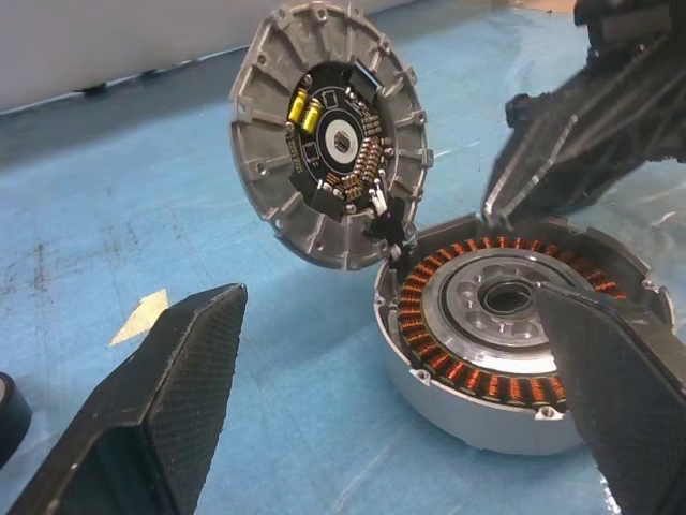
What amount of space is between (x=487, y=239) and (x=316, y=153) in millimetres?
79

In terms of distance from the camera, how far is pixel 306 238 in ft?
0.41

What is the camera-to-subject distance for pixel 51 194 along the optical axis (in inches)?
13.18

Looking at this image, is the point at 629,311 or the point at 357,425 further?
the point at 357,425

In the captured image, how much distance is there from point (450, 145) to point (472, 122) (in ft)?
0.14

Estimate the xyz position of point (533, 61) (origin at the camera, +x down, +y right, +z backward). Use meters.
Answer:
(-0.204, 0.192, -0.425)

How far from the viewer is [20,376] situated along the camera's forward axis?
19.2 cm

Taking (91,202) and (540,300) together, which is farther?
(91,202)

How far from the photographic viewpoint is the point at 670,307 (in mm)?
129

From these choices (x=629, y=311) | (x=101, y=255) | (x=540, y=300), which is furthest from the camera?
(x=101, y=255)

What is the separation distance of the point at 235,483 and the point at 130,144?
0.35 meters

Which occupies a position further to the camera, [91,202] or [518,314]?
[91,202]

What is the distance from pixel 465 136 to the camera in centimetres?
31.6

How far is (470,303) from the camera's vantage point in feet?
0.47

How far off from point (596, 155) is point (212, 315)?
102 millimetres

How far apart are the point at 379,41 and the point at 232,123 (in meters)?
0.06

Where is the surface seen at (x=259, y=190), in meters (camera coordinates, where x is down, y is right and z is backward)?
(-0.019, -0.023, -0.114)

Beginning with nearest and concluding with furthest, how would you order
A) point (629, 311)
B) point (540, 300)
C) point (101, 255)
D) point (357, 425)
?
point (629, 311)
point (540, 300)
point (357, 425)
point (101, 255)

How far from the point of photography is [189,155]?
358mm

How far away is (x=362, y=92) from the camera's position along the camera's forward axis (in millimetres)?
131

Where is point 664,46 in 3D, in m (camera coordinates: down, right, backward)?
(-0.061, 0.091, -0.118)

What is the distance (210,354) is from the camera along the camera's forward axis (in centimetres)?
8.1

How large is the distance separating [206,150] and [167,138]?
0.06 metres
